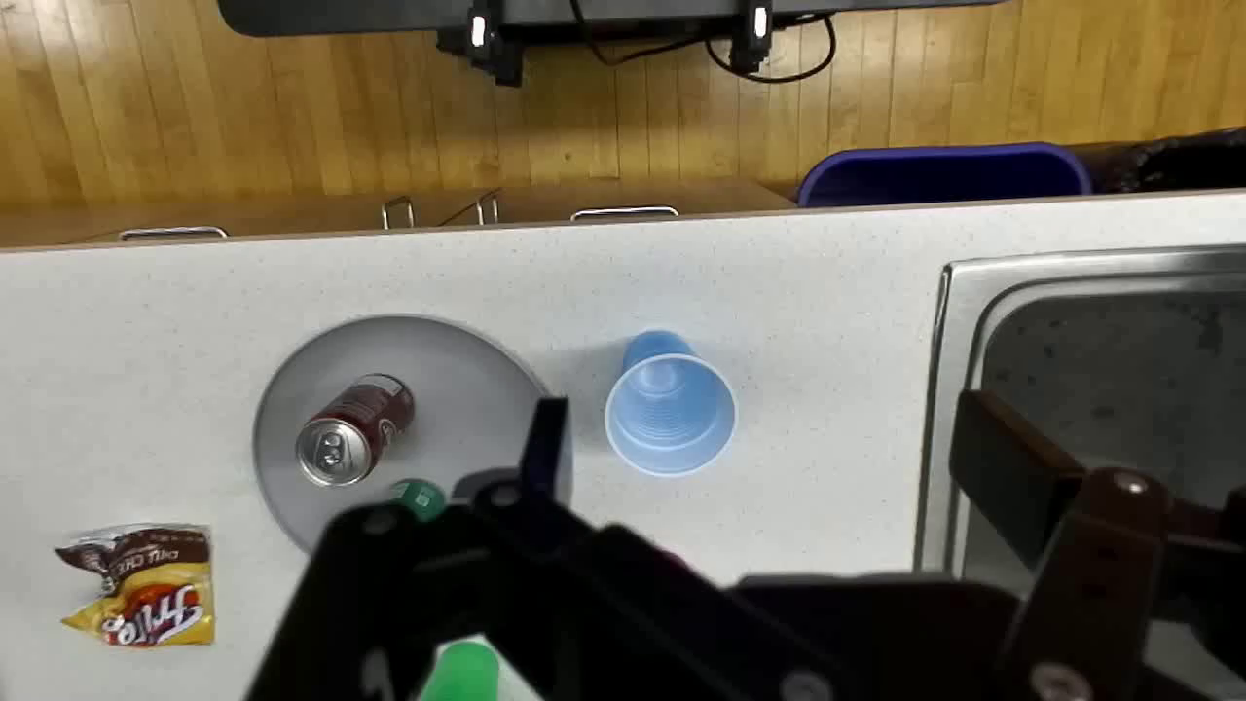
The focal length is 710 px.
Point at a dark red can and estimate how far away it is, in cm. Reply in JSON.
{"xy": [348, 434], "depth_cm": 50.0}
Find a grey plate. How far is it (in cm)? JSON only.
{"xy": [478, 390], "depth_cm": 60.1}
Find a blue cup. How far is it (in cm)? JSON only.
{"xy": [673, 400], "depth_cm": 59.2}
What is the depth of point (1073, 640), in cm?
7.3
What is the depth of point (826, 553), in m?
0.659
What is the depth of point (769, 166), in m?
1.396
